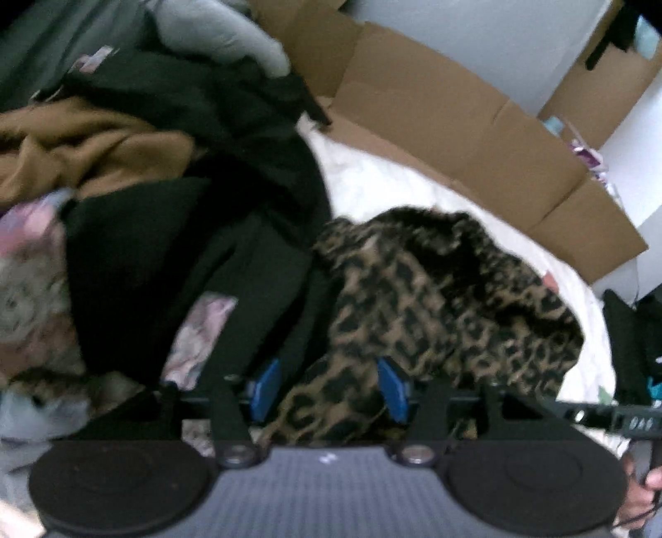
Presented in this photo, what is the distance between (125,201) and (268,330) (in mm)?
115

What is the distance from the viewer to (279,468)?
5.4cm

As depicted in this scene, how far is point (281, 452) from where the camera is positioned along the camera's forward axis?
5.9 centimetres

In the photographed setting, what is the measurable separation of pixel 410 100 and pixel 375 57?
10.4 cm

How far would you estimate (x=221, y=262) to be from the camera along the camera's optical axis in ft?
0.642

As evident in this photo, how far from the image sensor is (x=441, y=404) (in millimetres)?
79

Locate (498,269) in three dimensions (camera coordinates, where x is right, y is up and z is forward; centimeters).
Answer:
(14.1, 1.3, 23.4)

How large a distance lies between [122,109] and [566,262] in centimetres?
76.2

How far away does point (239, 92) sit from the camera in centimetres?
26.3

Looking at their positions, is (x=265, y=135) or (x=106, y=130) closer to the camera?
(x=106, y=130)

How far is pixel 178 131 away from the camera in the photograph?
17.7cm

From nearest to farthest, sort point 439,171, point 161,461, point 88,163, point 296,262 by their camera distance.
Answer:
point 161,461 → point 88,163 → point 296,262 → point 439,171

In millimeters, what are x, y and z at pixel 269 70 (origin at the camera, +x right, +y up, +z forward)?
(-84, 291, 342)

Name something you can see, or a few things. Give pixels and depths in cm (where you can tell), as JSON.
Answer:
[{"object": "brown garment", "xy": [83, 152], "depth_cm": 13.3}, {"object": "white printed bedsheet", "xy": [372, 186], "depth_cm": 40.4}, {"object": "leopard-print garment", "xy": [447, 298]}]

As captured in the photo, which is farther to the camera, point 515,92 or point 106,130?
point 515,92

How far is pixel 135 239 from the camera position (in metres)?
0.143

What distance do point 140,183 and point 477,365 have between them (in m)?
0.261

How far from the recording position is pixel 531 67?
1.242ft
